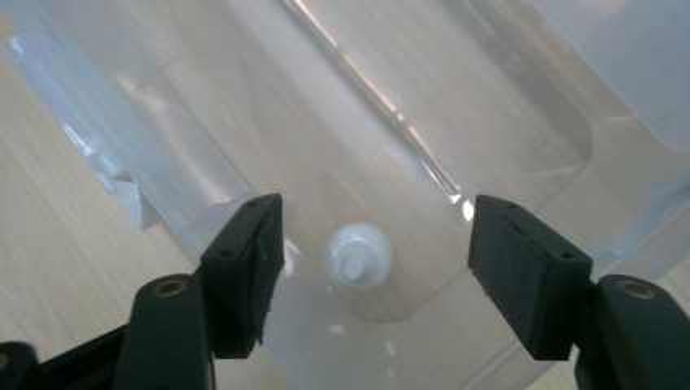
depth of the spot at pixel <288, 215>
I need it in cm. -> About 21.2 centimeters.
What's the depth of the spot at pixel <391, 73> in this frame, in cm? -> About 21.2 centimeters.
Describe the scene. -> A clear plastic container sits on a pale wood-grain surface, seen from above. A small, round whitish object with a raised tip is near the bottom of the view, between two black gripper fingers. A shiny streak runs diagonally across the container.
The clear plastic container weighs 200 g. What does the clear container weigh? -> 200 g.
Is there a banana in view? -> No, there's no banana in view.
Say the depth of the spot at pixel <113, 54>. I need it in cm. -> About 22.4 centimeters.
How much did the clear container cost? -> The photo doesn't show what the container cost, so I can't tell.
